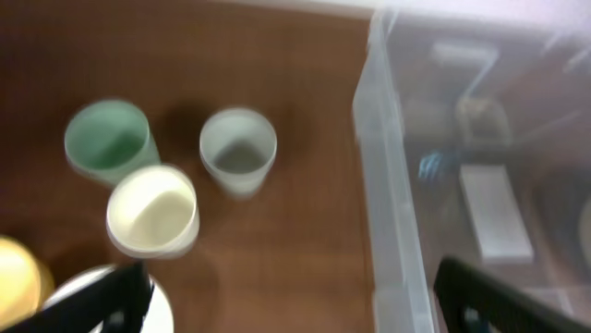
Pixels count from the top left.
the cup at x=109, y=144 left-right relation to gripper:
Left
end effector approach distance the cup at x=109, y=144:
0.247 metres
